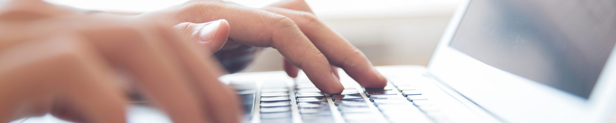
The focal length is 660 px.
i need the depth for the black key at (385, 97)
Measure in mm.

Around 285 millimeters.

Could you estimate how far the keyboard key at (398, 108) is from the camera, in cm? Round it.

Around 26 centimeters.

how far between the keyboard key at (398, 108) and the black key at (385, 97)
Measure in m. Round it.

Around 0.03 meters.

